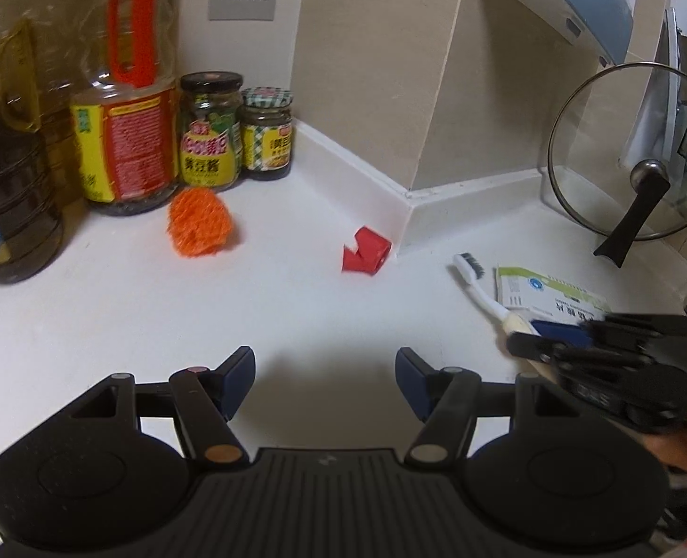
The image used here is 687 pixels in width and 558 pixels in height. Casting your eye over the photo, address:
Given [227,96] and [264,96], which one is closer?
[227,96]

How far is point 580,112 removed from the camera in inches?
18.52

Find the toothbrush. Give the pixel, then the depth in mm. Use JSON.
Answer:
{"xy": [477, 286], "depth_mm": 294}

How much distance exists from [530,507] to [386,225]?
11.49 inches

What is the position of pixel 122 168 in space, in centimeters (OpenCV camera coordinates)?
(-20.0, -10.0, 26.2)

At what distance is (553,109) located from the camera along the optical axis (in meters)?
0.38

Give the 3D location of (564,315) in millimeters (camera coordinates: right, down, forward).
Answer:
(200, 34, 270)

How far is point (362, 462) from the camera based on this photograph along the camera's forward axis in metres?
0.06

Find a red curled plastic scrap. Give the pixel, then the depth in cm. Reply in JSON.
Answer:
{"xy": [367, 255], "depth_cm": 28.4}

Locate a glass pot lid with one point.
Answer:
[633, 159]

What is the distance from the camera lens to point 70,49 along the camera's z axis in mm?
188

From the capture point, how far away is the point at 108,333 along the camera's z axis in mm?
205

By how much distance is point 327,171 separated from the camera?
1.201 ft

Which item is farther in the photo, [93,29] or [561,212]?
[561,212]

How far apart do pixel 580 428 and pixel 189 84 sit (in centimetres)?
36.3

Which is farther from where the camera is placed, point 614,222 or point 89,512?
point 614,222

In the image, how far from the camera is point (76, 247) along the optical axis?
256mm

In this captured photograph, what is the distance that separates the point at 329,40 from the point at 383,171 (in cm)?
16.1

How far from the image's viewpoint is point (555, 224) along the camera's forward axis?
46.8cm

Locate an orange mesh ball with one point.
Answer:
(200, 222)

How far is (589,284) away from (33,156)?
59.6 cm
